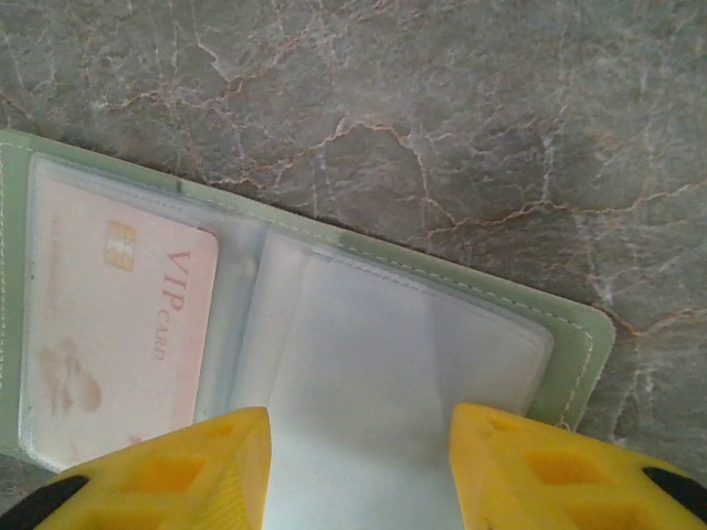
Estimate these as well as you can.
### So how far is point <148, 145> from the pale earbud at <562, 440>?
pale earbud not found

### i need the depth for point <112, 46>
0.110 m

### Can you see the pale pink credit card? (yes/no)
yes

